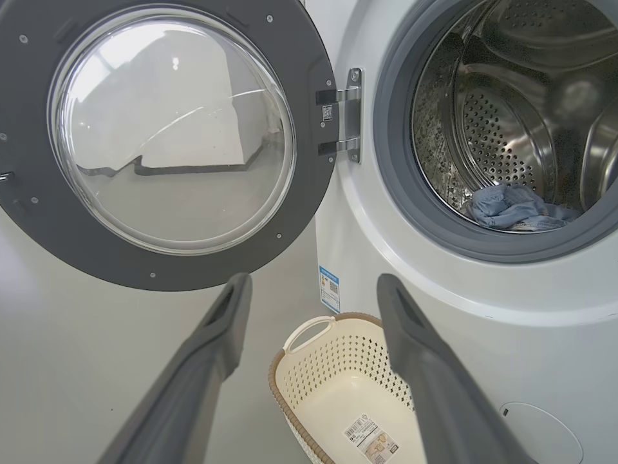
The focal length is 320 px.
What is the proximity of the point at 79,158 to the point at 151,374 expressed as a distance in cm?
47.7

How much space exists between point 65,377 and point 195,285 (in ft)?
1.339

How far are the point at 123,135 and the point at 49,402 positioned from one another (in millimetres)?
572

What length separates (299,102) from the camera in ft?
1.353

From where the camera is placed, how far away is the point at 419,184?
0.487 metres

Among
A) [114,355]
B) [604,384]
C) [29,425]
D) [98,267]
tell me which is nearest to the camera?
[604,384]

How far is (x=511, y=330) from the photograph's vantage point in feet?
1.257

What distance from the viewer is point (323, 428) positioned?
0.504 metres

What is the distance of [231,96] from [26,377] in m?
0.717

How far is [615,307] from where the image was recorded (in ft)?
0.967

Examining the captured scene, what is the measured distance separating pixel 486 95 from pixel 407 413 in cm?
59.5

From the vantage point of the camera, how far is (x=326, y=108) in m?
0.435

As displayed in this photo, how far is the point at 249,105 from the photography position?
0.367m

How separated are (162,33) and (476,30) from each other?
53.0 centimetres

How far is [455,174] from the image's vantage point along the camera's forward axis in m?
0.662

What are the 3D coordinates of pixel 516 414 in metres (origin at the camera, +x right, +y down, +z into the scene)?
(0.280, 0.246, 0.421)

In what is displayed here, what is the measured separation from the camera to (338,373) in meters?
0.579

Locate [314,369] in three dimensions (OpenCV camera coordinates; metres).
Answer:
(0.008, 0.237, 0.542)

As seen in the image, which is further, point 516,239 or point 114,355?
point 114,355

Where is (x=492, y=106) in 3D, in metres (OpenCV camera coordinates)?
(0.351, -0.243, 0.602)

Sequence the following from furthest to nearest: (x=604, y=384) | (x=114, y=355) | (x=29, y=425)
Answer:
(x=114, y=355) > (x=29, y=425) > (x=604, y=384)

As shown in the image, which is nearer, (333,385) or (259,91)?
(259,91)
